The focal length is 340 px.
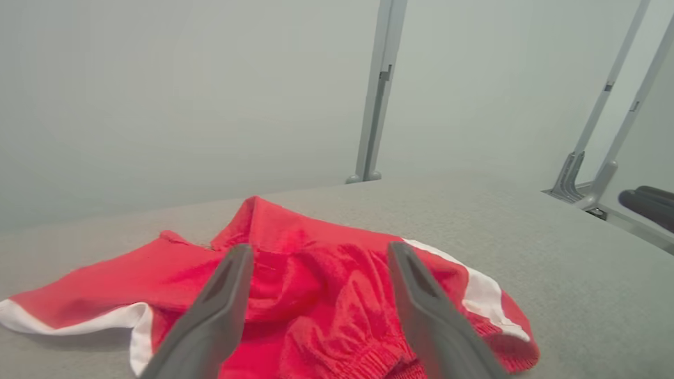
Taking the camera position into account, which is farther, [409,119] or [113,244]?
[409,119]

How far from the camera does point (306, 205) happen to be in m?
0.435

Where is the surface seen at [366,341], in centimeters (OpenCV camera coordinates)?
(1.6, 8.4, 18.6)

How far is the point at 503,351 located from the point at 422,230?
0.190 meters

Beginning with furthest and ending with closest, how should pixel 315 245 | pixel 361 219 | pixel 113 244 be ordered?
pixel 361 219 > pixel 113 244 > pixel 315 245

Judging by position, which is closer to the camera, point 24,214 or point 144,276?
point 144,276

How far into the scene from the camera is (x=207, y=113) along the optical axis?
2.084 ft

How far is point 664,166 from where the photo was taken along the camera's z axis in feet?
3.571

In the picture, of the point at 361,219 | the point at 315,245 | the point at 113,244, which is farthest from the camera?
the point at 361,219

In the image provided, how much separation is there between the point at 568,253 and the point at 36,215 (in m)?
0.820

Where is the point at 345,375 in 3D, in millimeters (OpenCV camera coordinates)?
(4, 93, 168)

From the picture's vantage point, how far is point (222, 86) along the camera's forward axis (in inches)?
24.75

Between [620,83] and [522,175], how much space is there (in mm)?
447

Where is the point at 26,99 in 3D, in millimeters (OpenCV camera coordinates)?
(-465, -136, 488)

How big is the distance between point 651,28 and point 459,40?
752mm

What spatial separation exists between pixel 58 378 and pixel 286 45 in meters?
0.610

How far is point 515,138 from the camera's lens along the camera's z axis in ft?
3.708

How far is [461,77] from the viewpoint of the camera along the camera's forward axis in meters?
0.917

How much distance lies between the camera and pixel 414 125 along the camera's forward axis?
36.11 inches

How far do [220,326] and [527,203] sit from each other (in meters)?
0.595

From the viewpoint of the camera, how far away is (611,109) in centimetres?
122.5

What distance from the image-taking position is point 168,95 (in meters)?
0.588

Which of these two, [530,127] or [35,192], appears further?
[530,127]
